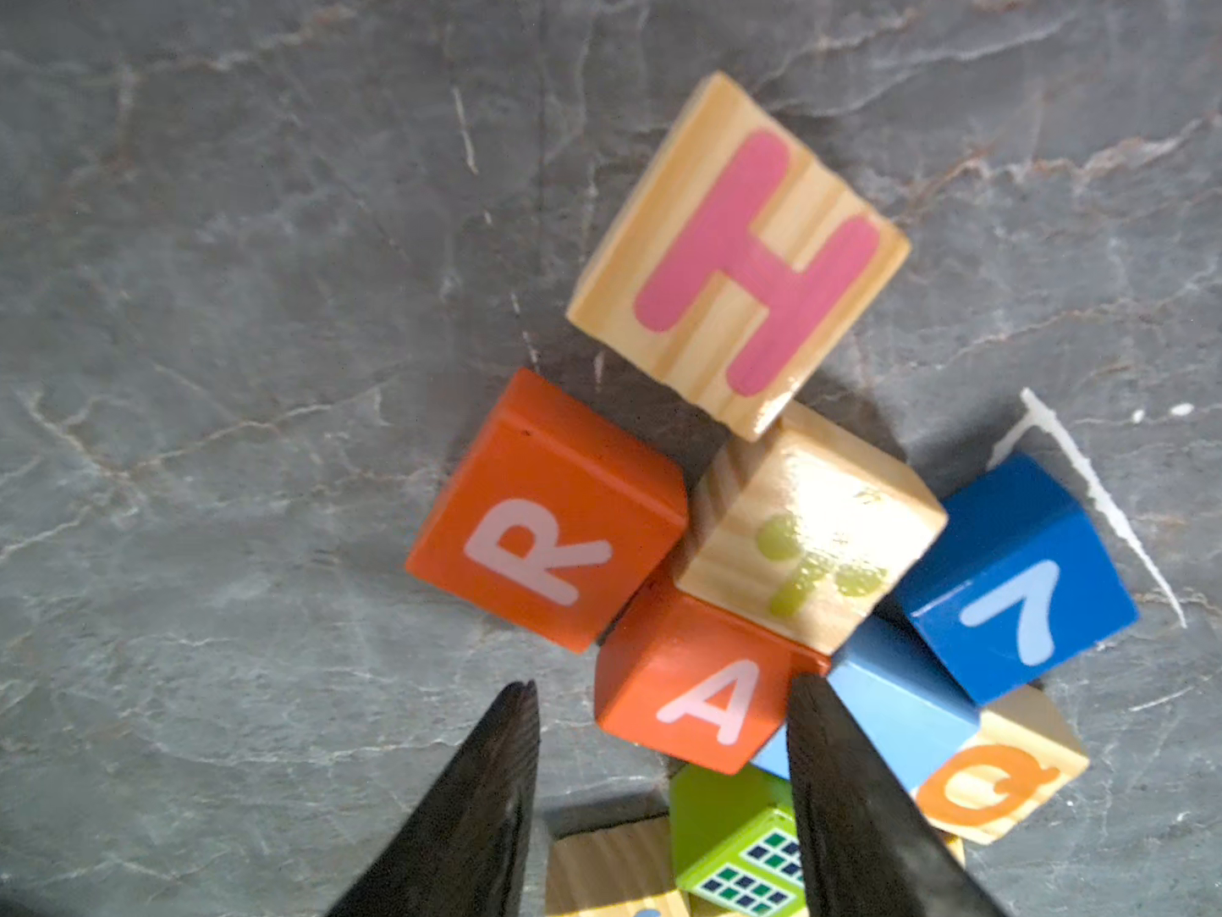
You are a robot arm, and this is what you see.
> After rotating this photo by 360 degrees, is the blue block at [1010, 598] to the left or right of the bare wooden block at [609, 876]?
Right.
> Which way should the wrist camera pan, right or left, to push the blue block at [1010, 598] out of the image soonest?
Left.
